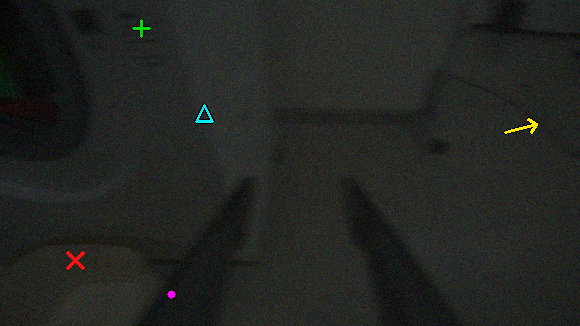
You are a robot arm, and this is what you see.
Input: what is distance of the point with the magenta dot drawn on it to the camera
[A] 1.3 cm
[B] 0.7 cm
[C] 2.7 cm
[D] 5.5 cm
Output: [D] 5.5 cm
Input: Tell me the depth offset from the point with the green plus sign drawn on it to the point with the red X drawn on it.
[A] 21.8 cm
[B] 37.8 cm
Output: [A] 21.8 cm
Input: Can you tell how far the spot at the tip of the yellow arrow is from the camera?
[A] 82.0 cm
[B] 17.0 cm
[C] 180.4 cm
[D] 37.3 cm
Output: [A] 82.0 cm
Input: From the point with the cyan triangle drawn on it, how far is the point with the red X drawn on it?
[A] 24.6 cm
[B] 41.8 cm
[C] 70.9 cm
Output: [B] 41.8 cm
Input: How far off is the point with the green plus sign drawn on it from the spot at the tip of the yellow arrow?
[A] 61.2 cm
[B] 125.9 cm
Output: [B] 125.9 cm
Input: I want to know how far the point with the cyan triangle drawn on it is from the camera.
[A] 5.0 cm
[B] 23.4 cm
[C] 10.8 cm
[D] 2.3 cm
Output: [B] 23.4 cm
